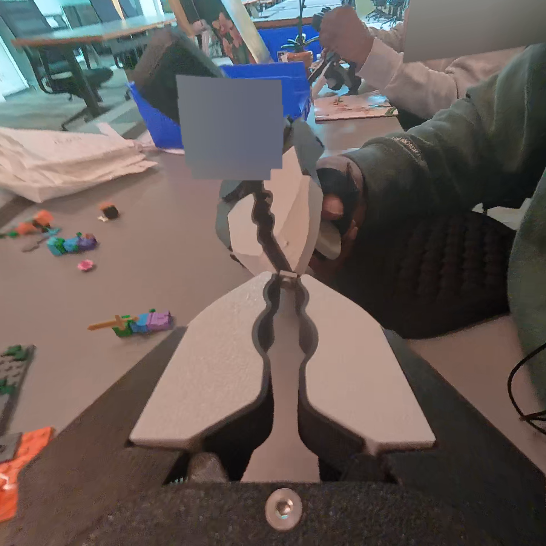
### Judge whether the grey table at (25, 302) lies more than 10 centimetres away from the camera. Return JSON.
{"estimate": true}

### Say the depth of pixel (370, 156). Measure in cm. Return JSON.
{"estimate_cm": 28.7}

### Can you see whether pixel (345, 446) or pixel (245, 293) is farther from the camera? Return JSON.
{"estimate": "pixel (245, 293)"}

